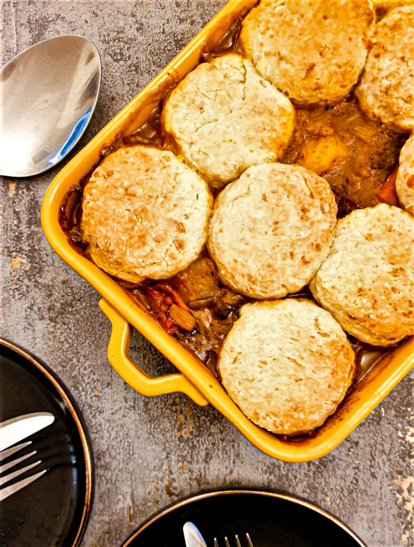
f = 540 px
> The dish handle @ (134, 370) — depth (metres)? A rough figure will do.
0.29 m
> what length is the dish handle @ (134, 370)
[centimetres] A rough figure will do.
8 cm
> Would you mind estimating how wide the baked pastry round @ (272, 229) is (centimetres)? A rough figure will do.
7 cm
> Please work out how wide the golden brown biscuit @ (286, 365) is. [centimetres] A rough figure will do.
7 cm
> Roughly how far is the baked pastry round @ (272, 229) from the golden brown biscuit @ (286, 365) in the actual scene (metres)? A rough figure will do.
0.07 m
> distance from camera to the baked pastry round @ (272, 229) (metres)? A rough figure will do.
0.27 m
